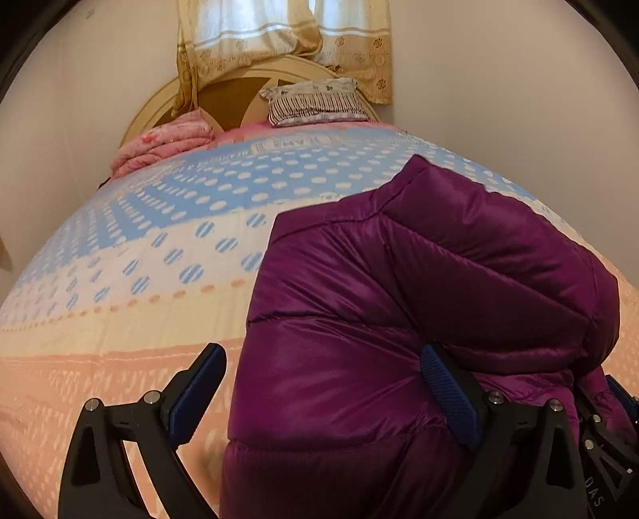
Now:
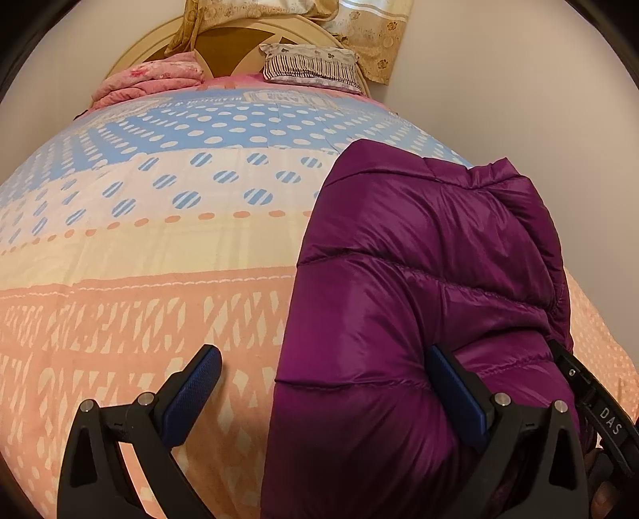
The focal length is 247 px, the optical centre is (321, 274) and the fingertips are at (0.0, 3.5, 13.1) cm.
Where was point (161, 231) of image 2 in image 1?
[170, 307]
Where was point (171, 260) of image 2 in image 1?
[178, 334]
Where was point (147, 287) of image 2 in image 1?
[159, 358]
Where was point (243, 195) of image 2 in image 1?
[240, 262]
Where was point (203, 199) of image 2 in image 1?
[205, 271]
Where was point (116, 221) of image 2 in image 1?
[134, 298]
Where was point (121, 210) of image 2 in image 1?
[138, 288]
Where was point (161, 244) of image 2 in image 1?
[170, 319]
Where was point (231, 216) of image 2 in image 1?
[228, 286]
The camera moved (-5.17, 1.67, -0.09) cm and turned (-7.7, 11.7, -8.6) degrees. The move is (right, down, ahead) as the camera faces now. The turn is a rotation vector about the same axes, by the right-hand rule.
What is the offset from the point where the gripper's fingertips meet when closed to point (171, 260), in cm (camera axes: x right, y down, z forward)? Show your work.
Match in image 1: (178, 334)
Lens distortion: too large to triangulate
Depth by eye ≈ 15.5 cm
Right of the camera ≈ -10.9 cm
Down from the camera ≈ -1.0 cm
From the fingertips = (right, down, depth) - fingertips = (-10.9, -1.0, 15.5) - (0.0, 3.5, 13.1) = (-10.9, -4.5, 2.4) cm
Between the fingers? no
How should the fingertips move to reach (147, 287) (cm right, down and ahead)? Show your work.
Match in image 1: (159, 358)
Lens distortion: too large to triangulate
Depth by eye ≈ 13.7 cm
Right of the camera ≈ -11.8 cm
Down from the camera ≈ 0.9 cm
From the fingertips = (right, down, depth) - fingertips = (-11.8, 0.9, 13.7) - (0.0, 3.5, 13.1) = (-11.8, -2.6, 0.6) cm
Between the fingers? no
